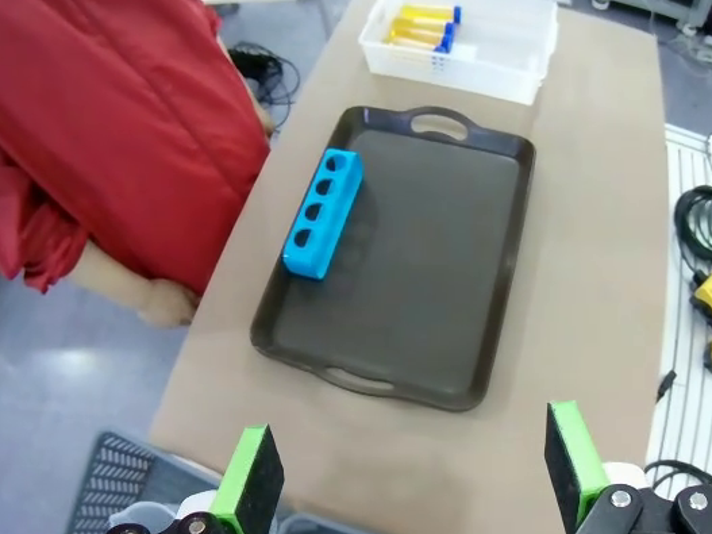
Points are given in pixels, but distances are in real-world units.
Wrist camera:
1. How long would a straight line from the point at (630, 346) to the point at (639, 206) be?
Around 21.2 cm, point to point.
2. Does the point at (264, 292) appear deeper in the image than the point at (215, 238)? (yes/no)
no
3. What's the depth of the point at (630, 346) in this frame?
The camera is 54.0 cm from the point at (630, 346).
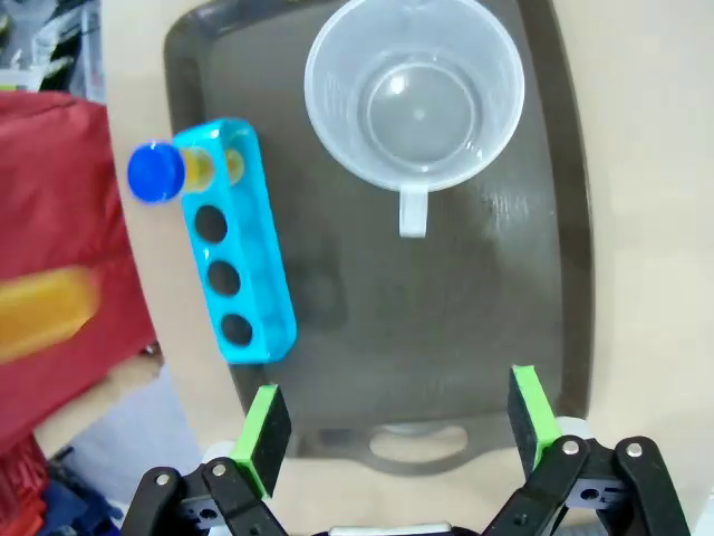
4. How long would a straight line from the point at (173, 58) to the point at (494, 284) be?
Around 30.3 cm, point to point.
5. What's the depth of the point at (596, 480) in this frame?
The camera is 7.9 cm from the point at (596, 480).
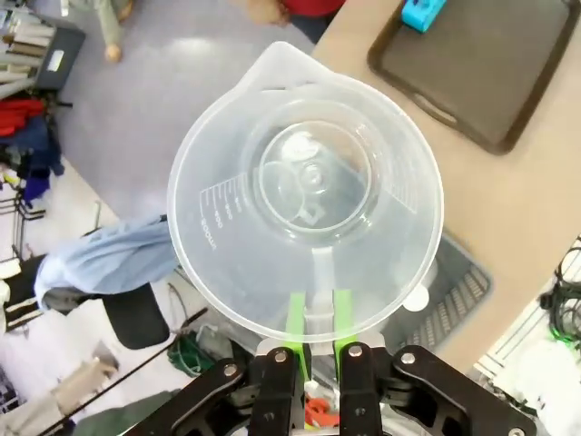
6. How long would a straight line from the point at (231, 378) to the point at (83, 252) be?
Around 140.2 cm, point to point.
7. What's the depth of the point at (117, 232) in this frame?
The camera is 138.7 cm from the point at (117, 232).
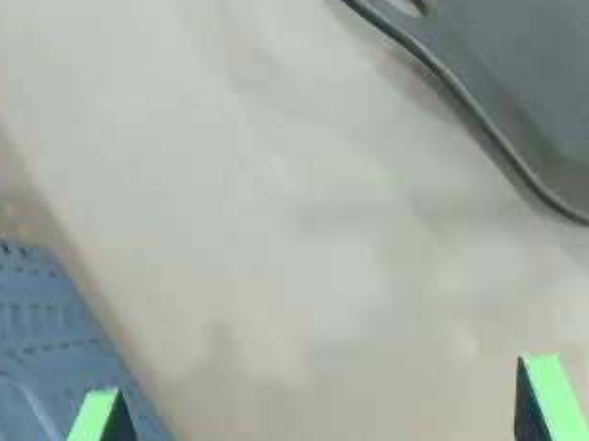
8. How long would a straight line from the point at (447, 33) to the point at (449, 438) be?
Around 14.3 cm, point to point.
9. What's the depth of the point at (449, 438) in this frame?
The camera is 23.7 cm from the point at (449, 438).
